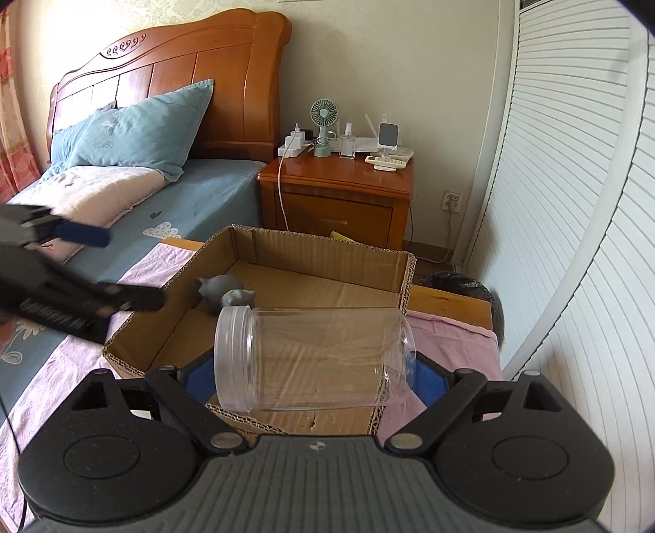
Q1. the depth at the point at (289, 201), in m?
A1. 0.926 metres.

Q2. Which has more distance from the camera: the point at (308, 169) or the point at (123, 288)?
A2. The point at (308, 169).

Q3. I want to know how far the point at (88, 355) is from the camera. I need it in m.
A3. 0.308 metres.

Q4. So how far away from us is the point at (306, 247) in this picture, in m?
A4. 0.384 metres.

